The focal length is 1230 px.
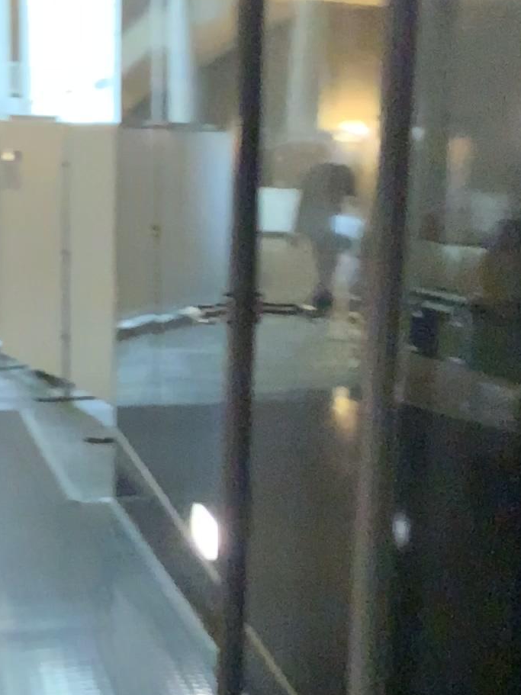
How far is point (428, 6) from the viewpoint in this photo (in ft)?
5.60

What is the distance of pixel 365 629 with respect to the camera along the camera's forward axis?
1.98 m

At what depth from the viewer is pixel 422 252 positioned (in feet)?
5.79

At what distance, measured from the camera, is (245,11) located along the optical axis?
8.06 feet

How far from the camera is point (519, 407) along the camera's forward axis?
5.79 ft

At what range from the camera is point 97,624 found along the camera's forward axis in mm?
3860

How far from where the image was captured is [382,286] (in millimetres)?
1831

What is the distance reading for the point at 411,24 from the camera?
1.73 meters

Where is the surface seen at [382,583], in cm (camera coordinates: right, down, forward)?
(19, 37, 191)

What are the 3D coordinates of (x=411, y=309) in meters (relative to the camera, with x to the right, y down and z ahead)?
(0.22, -0.05, 1.77)

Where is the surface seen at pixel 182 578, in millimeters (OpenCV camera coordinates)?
(-249, 742, 3914)

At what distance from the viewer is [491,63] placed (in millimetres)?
1685
